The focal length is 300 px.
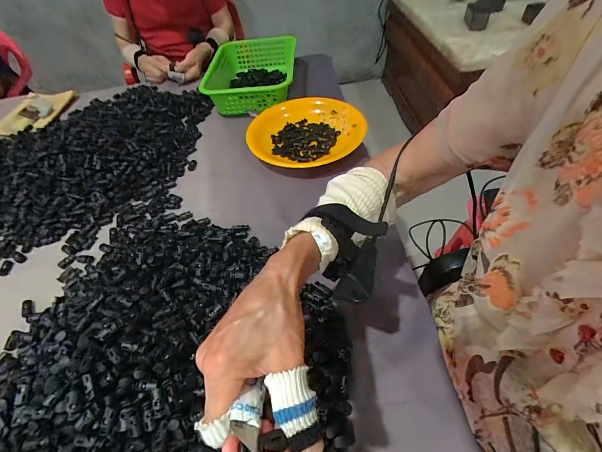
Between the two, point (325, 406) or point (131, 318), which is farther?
point (131, 318)

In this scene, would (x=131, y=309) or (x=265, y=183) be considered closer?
(x=131, y=309)

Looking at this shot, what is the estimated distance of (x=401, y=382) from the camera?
348mm

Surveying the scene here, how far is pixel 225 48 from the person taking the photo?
2.894 ft

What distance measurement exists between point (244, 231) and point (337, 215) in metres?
0.267

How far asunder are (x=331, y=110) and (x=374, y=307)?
47.1 centimetres

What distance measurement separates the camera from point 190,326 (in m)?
0.391

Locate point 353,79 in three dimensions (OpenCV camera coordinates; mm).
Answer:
(322, -886, 1817)

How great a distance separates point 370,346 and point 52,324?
0.429 meters

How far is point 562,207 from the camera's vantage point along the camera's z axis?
0.666 feet

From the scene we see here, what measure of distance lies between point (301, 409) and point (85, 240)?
1.724 ft

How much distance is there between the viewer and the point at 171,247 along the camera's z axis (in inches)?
18.22

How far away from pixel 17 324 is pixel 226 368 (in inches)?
18.06

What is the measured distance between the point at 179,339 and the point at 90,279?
17.4 centimetres

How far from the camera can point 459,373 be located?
321 millimetres

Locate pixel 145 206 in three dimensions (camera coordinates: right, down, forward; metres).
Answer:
(-0.297, -0.036, 0.570)

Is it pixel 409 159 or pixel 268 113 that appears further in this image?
pixel 268 113

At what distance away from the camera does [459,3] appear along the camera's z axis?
1.093 m

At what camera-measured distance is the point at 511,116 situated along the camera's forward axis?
22.8 cm

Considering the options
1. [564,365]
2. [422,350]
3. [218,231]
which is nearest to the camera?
[564,365]

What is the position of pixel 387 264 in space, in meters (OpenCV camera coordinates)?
(0.127, 0.057, 0.439)

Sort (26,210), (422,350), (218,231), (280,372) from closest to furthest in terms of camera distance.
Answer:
(280,372), (422,350), (218,231), (26,210)

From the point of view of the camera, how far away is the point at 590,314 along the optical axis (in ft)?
0.645
